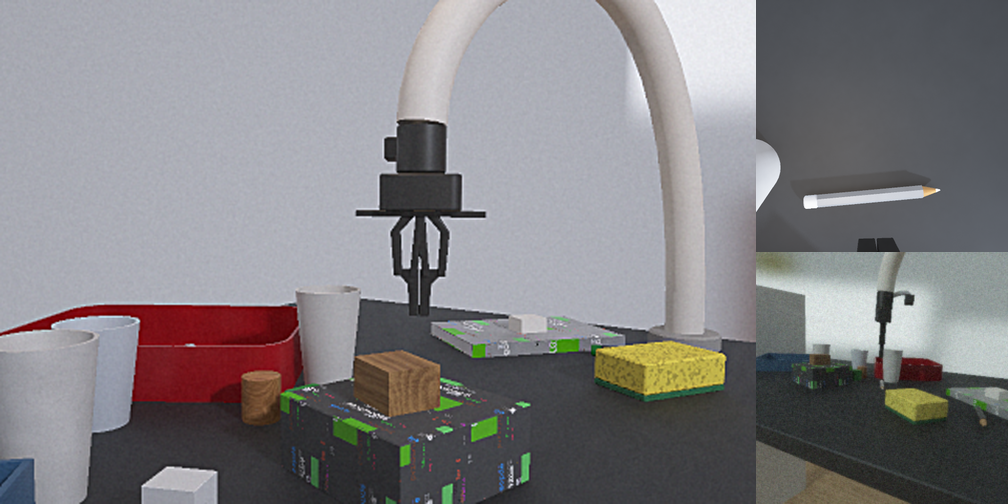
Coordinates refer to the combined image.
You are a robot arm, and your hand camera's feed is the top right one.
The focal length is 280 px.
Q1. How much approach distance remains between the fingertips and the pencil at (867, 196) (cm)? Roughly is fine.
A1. Around 7 cm

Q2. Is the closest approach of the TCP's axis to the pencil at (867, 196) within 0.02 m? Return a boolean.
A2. True

